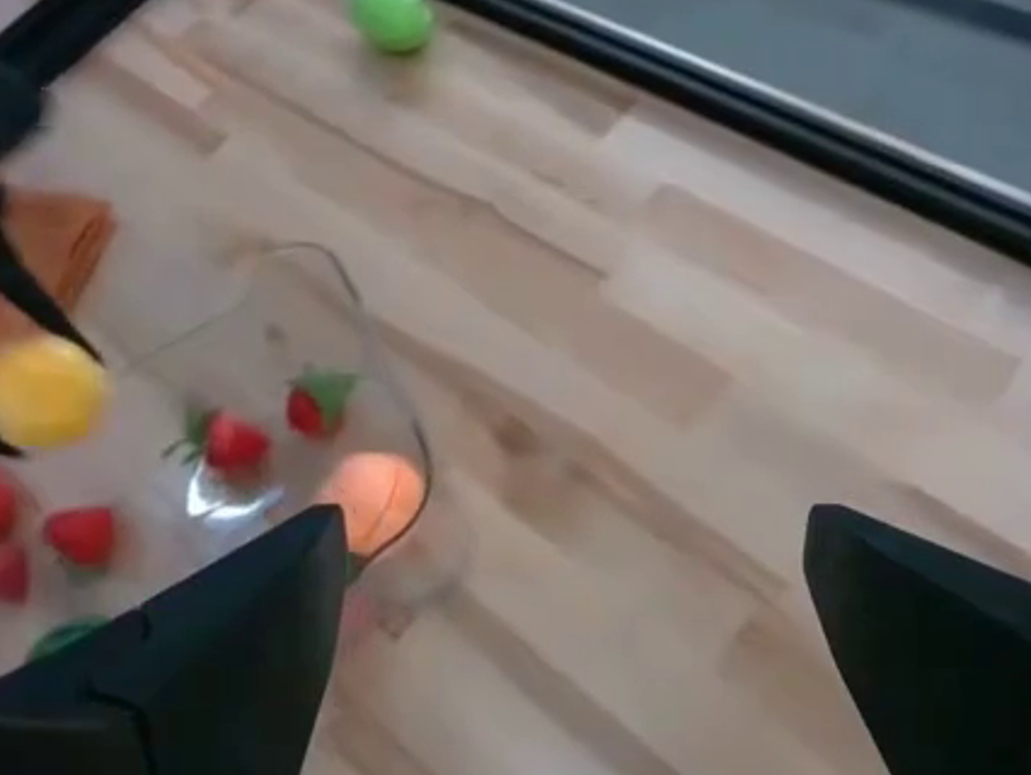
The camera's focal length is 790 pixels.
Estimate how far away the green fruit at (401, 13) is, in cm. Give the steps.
Real size ≈ 5.7 cm
Edges: (352, 13), (432, 13)
Apparent size = 432 - 352 = 80 px
Distance = focal length * real size / apparent size = 790 * 5.7 / 80 = 56.3 cm
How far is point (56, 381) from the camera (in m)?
0.29
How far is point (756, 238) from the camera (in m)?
0.46
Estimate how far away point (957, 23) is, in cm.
161.9
